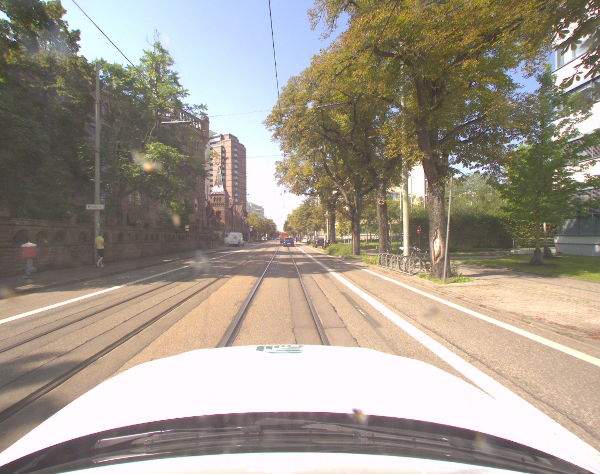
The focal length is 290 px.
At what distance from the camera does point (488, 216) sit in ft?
82.3

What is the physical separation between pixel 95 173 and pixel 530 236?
112 feet

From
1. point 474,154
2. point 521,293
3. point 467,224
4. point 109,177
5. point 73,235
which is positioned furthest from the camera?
point 467,224

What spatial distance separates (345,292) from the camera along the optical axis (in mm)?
8025

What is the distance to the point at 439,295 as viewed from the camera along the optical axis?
810cm

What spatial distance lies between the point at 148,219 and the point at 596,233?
44.2m

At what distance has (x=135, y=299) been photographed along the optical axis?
22.5 ft

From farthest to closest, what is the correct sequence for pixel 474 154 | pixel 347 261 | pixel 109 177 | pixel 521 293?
pixel 109 177
pixel 347 261
pixel 474 154
pixel 521 293

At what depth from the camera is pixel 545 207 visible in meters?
12.8

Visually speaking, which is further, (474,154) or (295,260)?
(295,260)

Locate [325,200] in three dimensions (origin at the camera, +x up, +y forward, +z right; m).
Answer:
(3.98, 32.26, 2.62)

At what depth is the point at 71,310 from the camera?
5.95m

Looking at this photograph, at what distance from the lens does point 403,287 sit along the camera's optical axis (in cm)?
901

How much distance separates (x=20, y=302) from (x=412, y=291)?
1024 cm

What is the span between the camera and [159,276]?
11311 mm

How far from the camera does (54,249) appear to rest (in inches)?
484

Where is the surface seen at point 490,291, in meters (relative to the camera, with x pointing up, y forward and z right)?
(-1.47, 8.50, 5.17)

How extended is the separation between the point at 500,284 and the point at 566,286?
1469 mm

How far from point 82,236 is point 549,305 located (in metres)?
18.6

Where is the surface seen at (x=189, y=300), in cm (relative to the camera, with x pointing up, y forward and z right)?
(-151, 677, -268)

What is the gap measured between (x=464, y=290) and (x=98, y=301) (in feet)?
32.2

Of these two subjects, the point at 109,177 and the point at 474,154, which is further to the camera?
the point at 109,177

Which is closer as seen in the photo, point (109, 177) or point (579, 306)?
point (579, 306)
